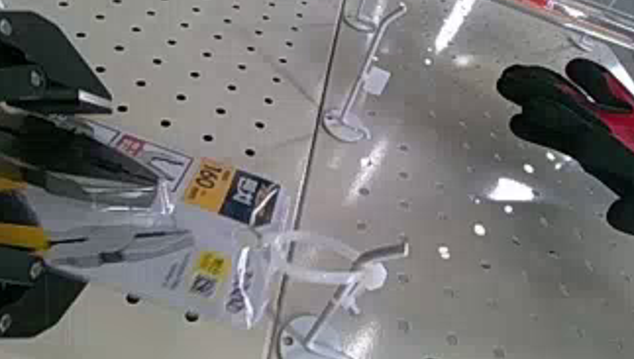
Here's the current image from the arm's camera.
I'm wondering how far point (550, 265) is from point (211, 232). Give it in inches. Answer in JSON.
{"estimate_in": 10.1}
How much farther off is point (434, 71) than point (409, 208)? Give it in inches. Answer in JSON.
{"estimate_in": 5.3}
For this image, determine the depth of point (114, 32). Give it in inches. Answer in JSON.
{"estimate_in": 12.2}
